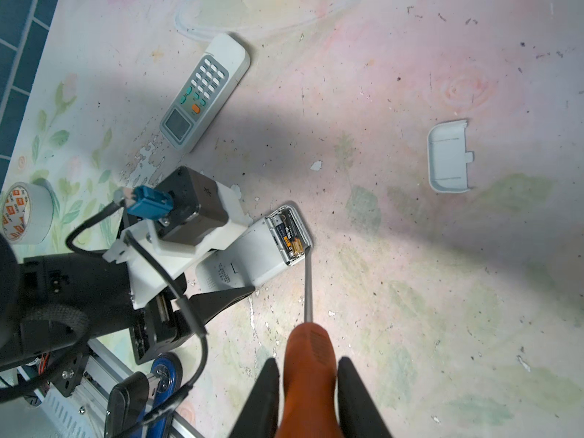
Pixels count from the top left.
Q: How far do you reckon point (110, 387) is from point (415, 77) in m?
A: 0.497
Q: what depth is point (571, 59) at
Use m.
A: 0.185
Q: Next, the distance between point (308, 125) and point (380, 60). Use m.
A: 0.088
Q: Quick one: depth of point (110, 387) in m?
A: 0.332
